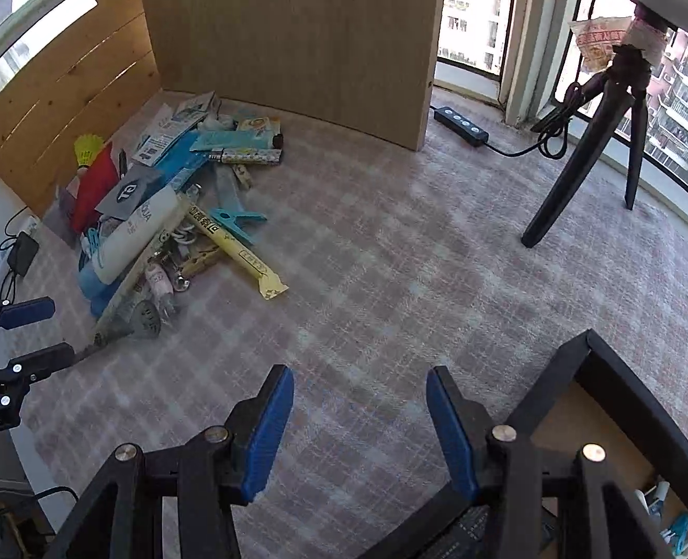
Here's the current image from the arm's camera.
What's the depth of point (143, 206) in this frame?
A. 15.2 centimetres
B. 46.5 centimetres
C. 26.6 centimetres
C
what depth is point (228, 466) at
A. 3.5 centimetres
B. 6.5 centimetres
B
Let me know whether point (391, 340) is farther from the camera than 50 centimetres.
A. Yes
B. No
B
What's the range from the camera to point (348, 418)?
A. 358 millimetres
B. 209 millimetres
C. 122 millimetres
B
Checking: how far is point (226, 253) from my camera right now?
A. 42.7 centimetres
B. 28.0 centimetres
B
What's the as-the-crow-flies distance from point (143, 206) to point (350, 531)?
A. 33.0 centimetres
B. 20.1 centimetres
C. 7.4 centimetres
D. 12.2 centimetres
A
